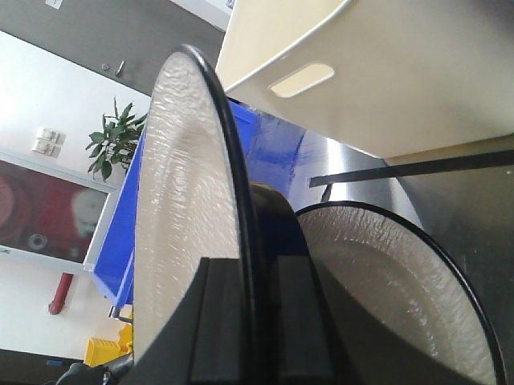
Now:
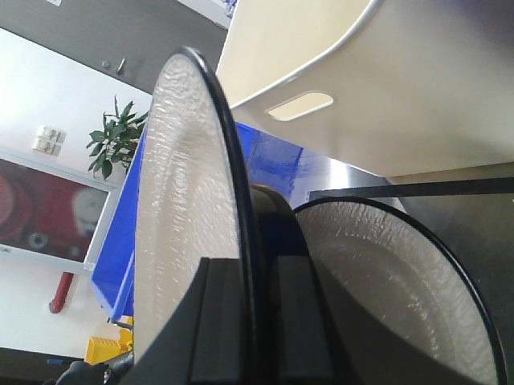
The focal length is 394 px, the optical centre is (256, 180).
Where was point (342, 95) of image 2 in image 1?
[343, 66]
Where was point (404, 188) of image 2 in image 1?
[402, 168]
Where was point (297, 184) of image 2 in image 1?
[297, 172]
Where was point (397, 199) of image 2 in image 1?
[395, 179]
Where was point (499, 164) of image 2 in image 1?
[494, 139]
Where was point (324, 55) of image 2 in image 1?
[326, 22]
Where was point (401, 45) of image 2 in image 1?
[400, 11]
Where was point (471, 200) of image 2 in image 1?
[468, 175]
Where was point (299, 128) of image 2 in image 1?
[301, 106]
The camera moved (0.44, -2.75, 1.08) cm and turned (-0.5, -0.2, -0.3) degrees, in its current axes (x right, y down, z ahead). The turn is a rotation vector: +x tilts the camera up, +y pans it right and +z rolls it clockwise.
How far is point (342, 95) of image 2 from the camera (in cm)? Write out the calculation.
Same point in image 1: (343, 66)
Lens distortion: small
Corrected for the turn = (343, 66) rotated by (0.5, 0.2, 0.3) degrees = (345, 63)
Shift in y = 63 - 95 = -32 px
Pixels from centre = 63 - 180 = -117 px
Depth = (focal length * move down - pixels from centre * move ahead) / shift = (394 * (-2.75) - (-117) * 1.08) / (-32) = (-1083.5 - (-126.36)) / (-32) = -957.14 / (-32) = 29.9 cm
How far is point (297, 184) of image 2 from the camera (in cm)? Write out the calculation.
Same point in image 1: (297, 172)
Lens distortion: small
Corrected for the turn = (297, 172) rotated by (0.5, 0.2, 0.3) degrees = (298, 169)
Shift in y = 169 - 184 = -15 px
Pixels from centre = 169 - 180 = -11 px
Depth = (focal length * move down - pixels from centre * move ahead) / shift = (394 * (-2.75) - (-11) * 1.08) / (-15) = (-1083.5 - (-11.88)) / (-15) = -1071.62 / (-15) = 71.4 cm
